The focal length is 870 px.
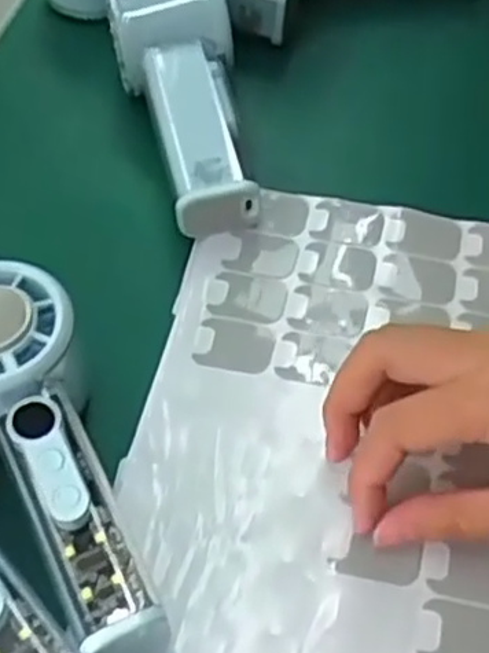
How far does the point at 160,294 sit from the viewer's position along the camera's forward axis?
1.852 feet

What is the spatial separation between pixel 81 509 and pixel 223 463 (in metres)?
0.07

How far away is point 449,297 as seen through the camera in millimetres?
393

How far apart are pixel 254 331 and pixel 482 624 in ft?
0.50

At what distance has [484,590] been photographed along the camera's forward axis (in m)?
0.32

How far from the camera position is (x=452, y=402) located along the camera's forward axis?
11.81 inches

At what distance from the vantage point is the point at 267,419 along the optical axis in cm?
36.0

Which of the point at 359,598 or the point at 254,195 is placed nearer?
the point at 359,598

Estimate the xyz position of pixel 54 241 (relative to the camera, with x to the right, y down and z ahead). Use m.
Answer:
(-0.120, -0.053, 0.553)

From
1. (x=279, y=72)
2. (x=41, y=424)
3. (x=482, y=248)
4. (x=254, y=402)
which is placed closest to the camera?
(x=41, y=424)

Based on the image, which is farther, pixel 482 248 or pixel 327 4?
pixel 327 4

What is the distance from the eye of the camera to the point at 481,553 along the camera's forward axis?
0.32 meters

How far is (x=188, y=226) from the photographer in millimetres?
410

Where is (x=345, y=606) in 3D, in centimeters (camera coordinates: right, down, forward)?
(3.7, 10.2, 31.5)

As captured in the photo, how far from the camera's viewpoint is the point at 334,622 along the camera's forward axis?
312 mm

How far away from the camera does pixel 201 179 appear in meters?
0.40

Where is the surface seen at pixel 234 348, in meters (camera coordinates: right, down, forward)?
(-0.004, 0.010, 0.383)

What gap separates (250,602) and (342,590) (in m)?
0.03

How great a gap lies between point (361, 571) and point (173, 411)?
10.0cm

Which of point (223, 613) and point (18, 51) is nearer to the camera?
point (223, 613)

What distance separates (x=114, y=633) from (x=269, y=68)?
338 millimetres

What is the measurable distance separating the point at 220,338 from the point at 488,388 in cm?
13.1

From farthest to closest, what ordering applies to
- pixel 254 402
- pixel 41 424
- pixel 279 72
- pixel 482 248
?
1. pixel 279 72
2. pixel 482 248
3. pixel 254 402
4. pixel 41 424
